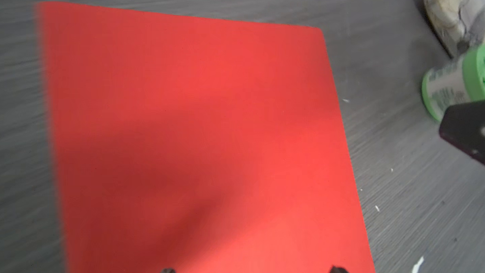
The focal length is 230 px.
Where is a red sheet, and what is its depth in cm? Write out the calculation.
Position in the image: (205, 174)
Opposite edges: (59, 197), (351, 165)
Apparent size = √((351 − 59)² + (197 − 165)²) = 294 px
Real size ≈ 20.8 cm
Distance from the camera = focal length × real size / apparent size = 230 × 20.8 / 294 = 16.3 cm
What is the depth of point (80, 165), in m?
0.122
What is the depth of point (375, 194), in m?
0.210
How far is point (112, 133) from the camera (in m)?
0.130
